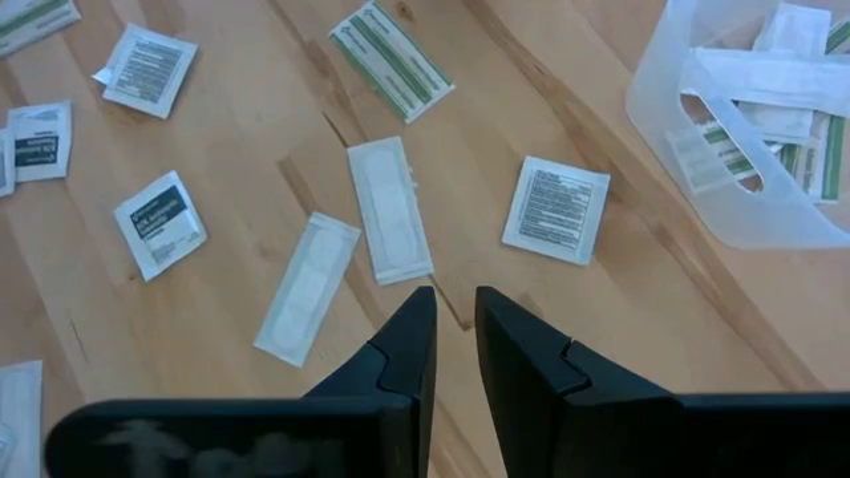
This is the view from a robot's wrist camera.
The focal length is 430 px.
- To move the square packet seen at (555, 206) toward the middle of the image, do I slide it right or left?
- Left.
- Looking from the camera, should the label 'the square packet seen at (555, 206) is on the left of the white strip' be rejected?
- Yes.
